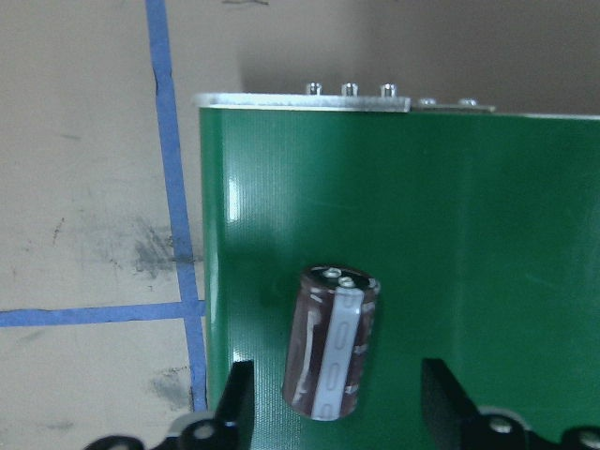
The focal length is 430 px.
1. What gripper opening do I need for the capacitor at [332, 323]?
0.03 m.
